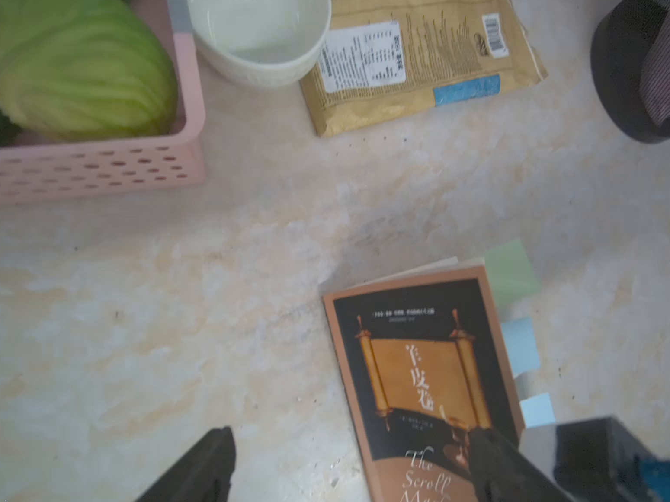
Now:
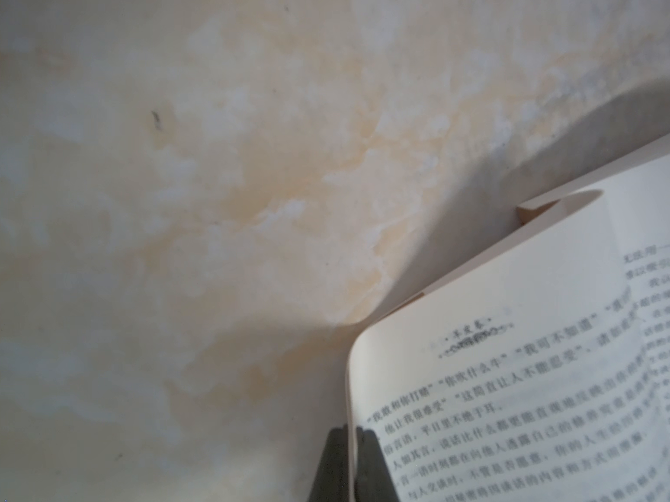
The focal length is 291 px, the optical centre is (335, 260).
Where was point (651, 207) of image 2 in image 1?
[330, 361]
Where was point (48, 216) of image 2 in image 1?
[62, 348]
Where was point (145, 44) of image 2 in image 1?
[119, 290]
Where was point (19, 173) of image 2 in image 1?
[57, 331]
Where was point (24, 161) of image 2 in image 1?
[61, 327]
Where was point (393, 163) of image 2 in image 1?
[212, 335]
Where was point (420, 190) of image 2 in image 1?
[222, 347]
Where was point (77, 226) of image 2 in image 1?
[72, 352]
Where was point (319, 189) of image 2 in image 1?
[178, 344]
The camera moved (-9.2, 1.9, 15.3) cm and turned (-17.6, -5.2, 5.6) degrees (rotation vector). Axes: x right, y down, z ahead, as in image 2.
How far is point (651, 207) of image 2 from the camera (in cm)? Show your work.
In image 1: (330, 361)
Lens distortion: small
Corrected for the turn = (330, 361) rotated by (17.6, 5.2, -5.6) degrees = (361, 267)
Parallax in x = 361 - 651 = -290 px
Pixels from centre = 361 - 335 = 26 px
Depth = (focal length · move right - pixels from centre · move ahead) / parallax = (291 · (-9.2) - 26 · 15.3) / (-290) = (-2677.2 - 397.8) / (-290) = -3075 / (-290) = 10.6 cm
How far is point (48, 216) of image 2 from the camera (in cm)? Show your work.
In image 1: (62, 348)
Lens distortion: small
Corrected for the turn = (62, 348) rotated by (17.6, 5.2, -5.6) degrees = (124, 275)
Parallax in x = 124 - 48 = 76 px
Pixels from centre = 124 - 335 = -211 px
Depth = (focal length · move right - pixels from centre · move ahead) / parallax = (291 · (-9.2) - (-211) · 15.3) / 76 = (-2677.2 - (-3228.3)) / 76 = 551.1 / 76 = 7.3 cm
